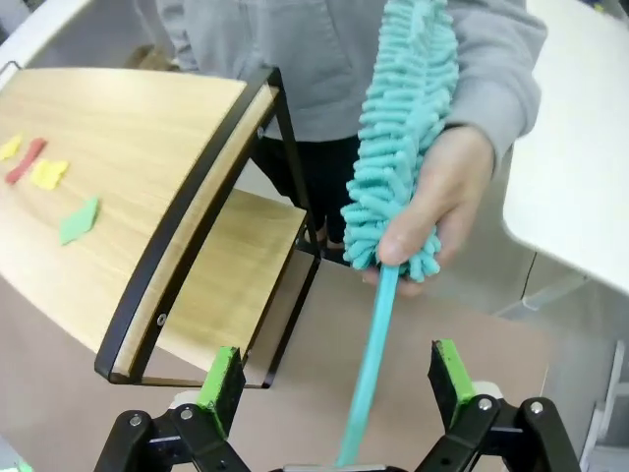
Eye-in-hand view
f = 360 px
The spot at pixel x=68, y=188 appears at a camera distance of 206 mm.
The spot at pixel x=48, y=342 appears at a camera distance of 514 mm.
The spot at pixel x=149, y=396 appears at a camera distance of 472 mm.
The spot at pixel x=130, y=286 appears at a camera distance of 154 mm.
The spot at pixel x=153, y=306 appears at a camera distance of 169 mm.
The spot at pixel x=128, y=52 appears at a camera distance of 1969 mm.
